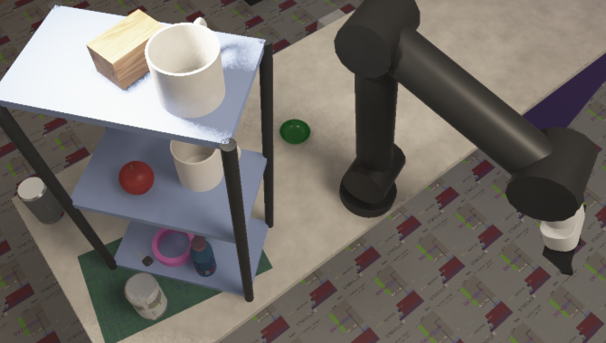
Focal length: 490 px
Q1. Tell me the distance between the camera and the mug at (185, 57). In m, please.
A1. About 0.645 m

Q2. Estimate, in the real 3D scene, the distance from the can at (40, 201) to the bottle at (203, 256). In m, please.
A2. About 0.407 m

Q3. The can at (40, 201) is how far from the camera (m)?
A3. About 1.068 m

